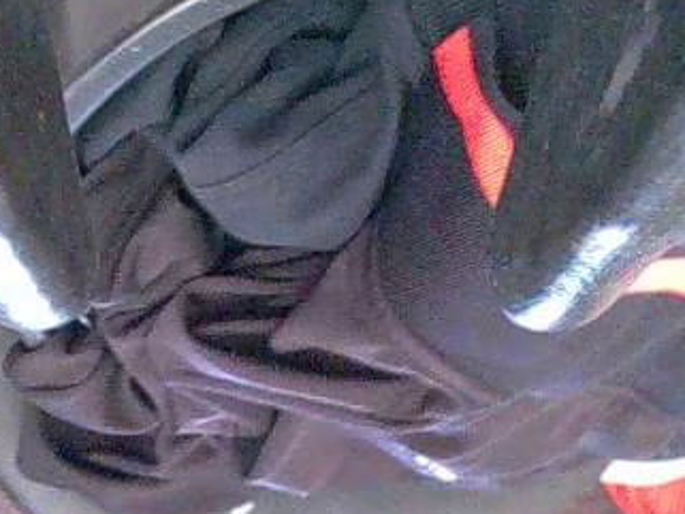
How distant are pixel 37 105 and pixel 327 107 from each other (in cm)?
14.8

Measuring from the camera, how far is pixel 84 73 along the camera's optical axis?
208 millimetres

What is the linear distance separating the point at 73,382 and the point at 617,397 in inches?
7.93

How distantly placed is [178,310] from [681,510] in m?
0.897

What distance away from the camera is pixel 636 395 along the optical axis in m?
0.319

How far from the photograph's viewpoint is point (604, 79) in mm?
81

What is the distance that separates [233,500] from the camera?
0.411 metres

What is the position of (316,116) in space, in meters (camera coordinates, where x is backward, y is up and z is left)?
(-0.221, 0.035, 0.007)

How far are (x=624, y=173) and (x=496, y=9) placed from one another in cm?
12.2

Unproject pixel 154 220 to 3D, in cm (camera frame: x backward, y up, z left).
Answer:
(-25.4, 1.1, 5.6)

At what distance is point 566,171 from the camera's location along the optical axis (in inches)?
3.51

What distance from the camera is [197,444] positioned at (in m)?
0.353

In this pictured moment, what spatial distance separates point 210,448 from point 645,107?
0.312 metres

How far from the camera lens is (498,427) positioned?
1.007ft

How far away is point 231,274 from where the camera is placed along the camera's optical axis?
0.857 ft

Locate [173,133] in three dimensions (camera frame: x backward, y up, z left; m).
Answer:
(-0.221, 0.032, 0.043)

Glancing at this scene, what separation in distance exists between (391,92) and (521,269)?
0.123 m

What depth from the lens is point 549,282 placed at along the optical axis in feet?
0.315
